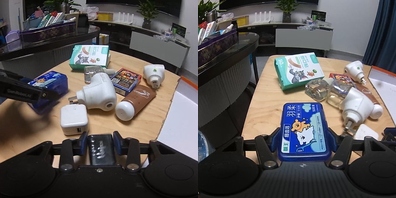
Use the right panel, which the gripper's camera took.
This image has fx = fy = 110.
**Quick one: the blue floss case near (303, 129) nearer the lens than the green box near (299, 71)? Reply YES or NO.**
YES.

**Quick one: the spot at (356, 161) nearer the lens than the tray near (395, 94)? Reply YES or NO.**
YES.

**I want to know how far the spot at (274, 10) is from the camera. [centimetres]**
~118.8 cm.

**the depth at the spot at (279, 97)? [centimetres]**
~22.6 cm.

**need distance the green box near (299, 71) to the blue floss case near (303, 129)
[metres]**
~0.136 m.

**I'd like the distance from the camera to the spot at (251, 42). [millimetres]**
~354 mm.

